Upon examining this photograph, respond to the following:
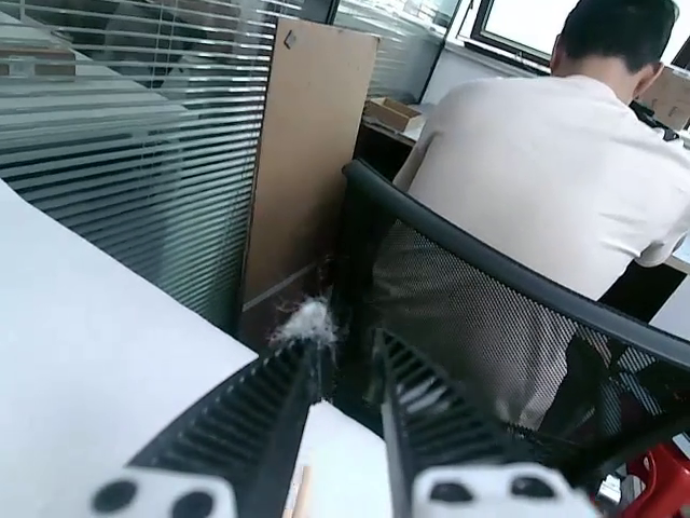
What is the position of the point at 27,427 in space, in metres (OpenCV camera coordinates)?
(-0.246, 0.124, 0.358)

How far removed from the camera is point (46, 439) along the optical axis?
35.6 cm

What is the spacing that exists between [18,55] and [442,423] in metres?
0.86

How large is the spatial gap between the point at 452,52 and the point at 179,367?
239.4 cm

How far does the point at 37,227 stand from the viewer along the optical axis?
53.8cm

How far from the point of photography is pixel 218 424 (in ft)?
0.31

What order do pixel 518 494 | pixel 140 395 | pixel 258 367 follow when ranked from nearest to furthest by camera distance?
1. pixel 518 494
2. pixel 258 367
3. pixel 140 395

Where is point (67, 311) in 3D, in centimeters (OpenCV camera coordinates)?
(-27.5, 4.9, 45.9)

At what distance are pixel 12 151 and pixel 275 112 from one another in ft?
1.72

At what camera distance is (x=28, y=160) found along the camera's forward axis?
77.9cm

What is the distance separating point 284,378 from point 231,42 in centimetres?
106.7

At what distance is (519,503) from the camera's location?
74 mm

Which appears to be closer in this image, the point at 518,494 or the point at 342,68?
the point at 518,494

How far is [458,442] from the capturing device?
89mm

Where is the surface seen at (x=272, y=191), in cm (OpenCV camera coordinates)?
(-22.4, -17.3, 124.1)

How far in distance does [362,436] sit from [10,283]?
0.36 metres

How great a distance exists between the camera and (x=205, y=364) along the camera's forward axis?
0.46m

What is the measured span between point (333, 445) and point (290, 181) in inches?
37.02

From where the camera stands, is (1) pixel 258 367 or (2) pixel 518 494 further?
(1) pixel 258 367

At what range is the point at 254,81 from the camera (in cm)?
113.2

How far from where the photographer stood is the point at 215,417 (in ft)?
0.31

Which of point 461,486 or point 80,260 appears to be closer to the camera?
point 461,486

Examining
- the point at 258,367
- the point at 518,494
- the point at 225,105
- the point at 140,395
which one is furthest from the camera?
the point at 225,105
